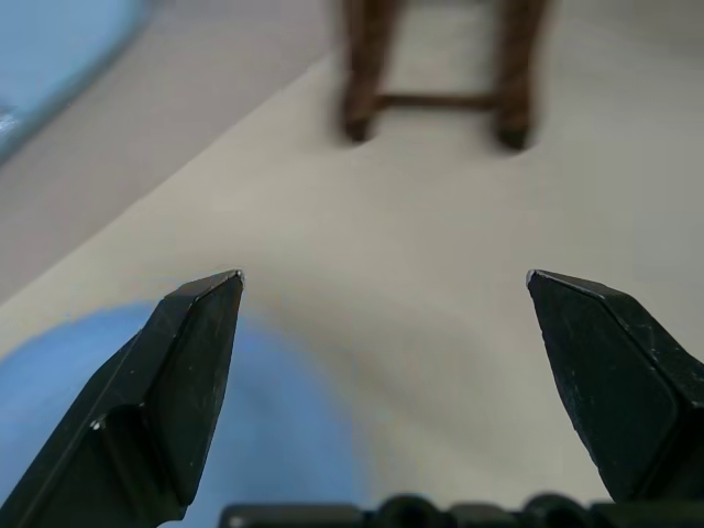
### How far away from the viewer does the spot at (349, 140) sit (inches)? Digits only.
10.8

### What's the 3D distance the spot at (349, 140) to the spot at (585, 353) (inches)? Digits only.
8.8

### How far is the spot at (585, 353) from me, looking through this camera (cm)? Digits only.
8.0

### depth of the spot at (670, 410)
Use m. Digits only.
0.060

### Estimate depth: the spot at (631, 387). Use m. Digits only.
0.068

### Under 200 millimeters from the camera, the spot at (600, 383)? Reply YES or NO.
YES.

